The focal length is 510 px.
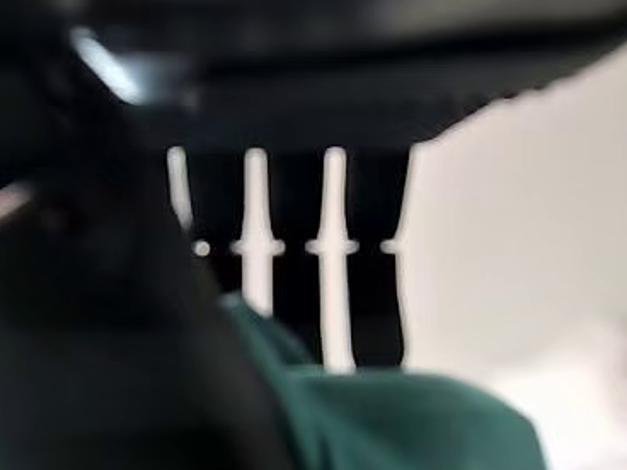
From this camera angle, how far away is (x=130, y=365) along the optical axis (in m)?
0.064

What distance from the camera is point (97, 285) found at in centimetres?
6.2

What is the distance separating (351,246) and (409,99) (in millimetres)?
73

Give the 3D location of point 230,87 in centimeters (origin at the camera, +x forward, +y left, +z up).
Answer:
(7.1, 1.1, 2.0)

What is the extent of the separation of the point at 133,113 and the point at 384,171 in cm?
7.9

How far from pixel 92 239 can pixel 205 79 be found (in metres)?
0.026

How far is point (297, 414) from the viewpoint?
86 millimetres

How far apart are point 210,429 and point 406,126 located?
58 mm

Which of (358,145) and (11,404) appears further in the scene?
(358,145)

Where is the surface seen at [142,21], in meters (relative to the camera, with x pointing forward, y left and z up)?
(0.061, 0.020, 0.025)

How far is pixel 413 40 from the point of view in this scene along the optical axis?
6.6 centimetres

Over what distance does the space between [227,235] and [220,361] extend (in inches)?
3.13

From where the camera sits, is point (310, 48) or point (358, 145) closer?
point (310, 48)

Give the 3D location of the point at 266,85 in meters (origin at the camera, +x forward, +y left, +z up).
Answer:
(0.072, 0.007, 0.020)

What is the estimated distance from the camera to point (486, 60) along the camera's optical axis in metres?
0.071

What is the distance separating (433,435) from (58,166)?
85 mm

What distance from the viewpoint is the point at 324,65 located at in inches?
2.71

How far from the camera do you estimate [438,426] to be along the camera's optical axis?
104 millimetres

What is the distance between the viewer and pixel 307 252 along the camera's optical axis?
0.493 feet

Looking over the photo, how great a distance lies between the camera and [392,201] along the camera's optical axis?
0.144 m

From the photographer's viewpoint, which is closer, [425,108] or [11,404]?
[11,404]
